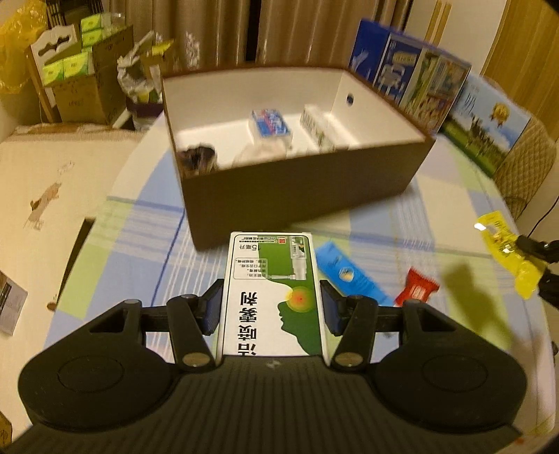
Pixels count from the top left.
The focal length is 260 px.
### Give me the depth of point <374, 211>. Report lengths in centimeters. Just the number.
36.3

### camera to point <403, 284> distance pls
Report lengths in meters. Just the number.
0.297

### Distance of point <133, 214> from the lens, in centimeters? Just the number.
30.7

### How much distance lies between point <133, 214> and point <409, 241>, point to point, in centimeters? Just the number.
38.3

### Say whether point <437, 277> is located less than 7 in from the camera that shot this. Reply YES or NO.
NO

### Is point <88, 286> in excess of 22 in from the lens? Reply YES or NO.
NO

